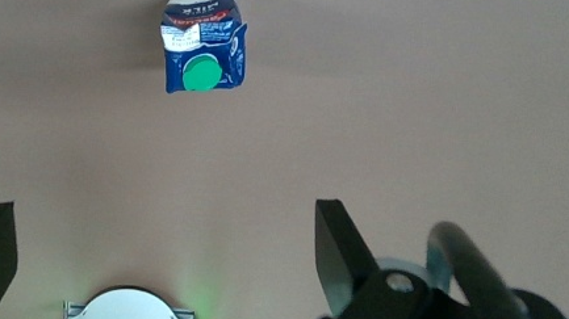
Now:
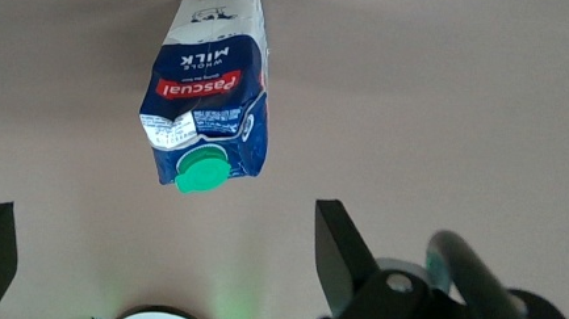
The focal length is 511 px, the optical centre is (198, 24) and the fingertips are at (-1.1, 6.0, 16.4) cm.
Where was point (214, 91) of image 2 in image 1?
[210, 20]
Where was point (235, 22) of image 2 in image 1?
out of view
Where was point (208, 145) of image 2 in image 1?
[206, 54]
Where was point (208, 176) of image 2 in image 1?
[205, 75]
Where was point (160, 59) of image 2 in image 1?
[167, 10]
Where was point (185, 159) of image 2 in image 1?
[190, 63]
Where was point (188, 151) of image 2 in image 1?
[192, 57]
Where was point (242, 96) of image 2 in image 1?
[232, 19]
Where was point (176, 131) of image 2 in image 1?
[187, 37]
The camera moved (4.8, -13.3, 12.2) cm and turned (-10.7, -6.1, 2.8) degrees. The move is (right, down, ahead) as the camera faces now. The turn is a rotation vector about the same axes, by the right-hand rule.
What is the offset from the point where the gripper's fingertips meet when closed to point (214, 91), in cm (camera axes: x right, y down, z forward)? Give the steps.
In image 1: (210, 20)
Lens distortion: small
With the camera's turn undone = (210, 20) rotated by (10.7, 6.1, -2.8) degrees = (263, -79)
Shift in y = -79 - 91 = -170 px
Pixels from centre = -79 - 24 = -103 px
Depth = (focal length · move down - pixels from centre · move ahead) / shift = (511 · (-13.3) - (-103) · 12.2) / (-170) = (-6796.3 - (-1256.6)) / (-170) = -5539.7 / (-170) = 32.6 cm
Right of the camera = (x - centre x) · depth / focal length = (214 - 198) · 32.6 / 511 = 1.0 cm
Down from the camera = (y - centre y) · depth / focal length = (91 - 24) · 32.6 / 511 = 4.3 cm
Offset = (right, down, depth) - fingertips = (1.0, 4.3, 32.6) - (-1.1, 6.0, 16.4) = (2.1, -1.7, 16.2) cm
If I closed now, would that point be between the fingertips? no
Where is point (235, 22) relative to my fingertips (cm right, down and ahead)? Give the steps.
In image 1: out of view, so can't triangulate
Depth ≈ 39.8 cm
Right of the camera = (x - centre x) · depth / focal length = (235 - 198) · 39.8 / 511 = 2.9 cm
Down from the camera = (y - centre y) · depth / focal length = (22 - 24) · 39.8 / 511 = -0.2 cm
Offset = (right, down, depth) - fingertips = (2.9, -0.2, 39.8) - (-1.1, 6.0, 16.4) = (4.0, -6.2, 23.4) cm
If I closed now, would that point be between the fingertips? no
